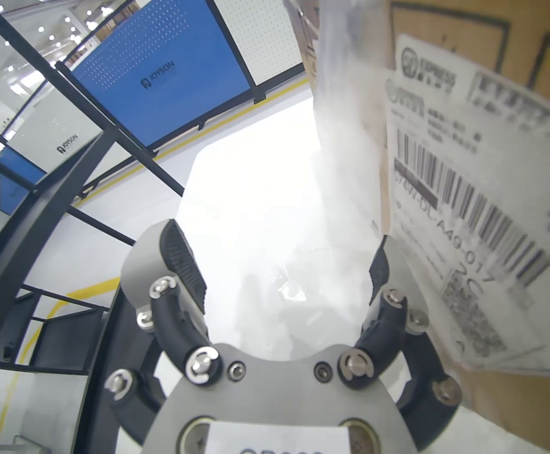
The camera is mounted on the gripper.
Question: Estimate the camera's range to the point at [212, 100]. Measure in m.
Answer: 2.11 meters

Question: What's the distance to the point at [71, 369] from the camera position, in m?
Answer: 1.03 meters

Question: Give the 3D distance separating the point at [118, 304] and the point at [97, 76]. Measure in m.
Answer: 2.33 meters

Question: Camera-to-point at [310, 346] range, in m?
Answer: 0.15 meters

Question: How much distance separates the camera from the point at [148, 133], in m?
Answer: 2.27 meters

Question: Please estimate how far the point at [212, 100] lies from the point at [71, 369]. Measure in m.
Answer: 2.42 meters

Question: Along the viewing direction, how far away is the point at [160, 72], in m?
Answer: 1.83 meters

